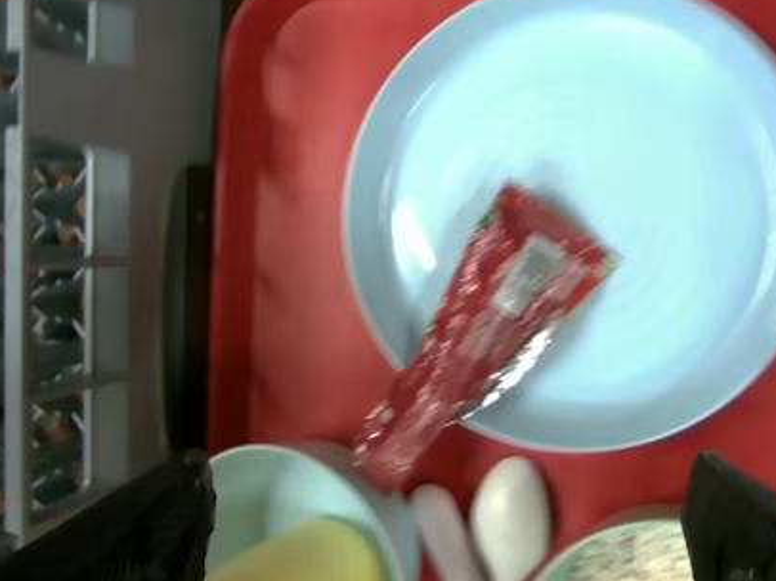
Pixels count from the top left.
Question: To reach the red wrapper seen at (482, 341), which vertical direction in the picture must the plate seen at (664, 140) travel?
Answer: Down

Question: From the camera's perspective, does the hand sit right or left of the plate seen at (664, 140)?
Answer: Left

Question: Say the robot moves its gripper 10 cm forward in the direction it's pointing. Would the fingertips end up past where they'd be level with the red wrapper seen at (482, 341)? Reply YES or NO.
Answer: NO

Question: Along the horizontal axis, is the gripper to the left of the red wrapper seen at (482, 341)? Reply YES or NO.
Answer: YES

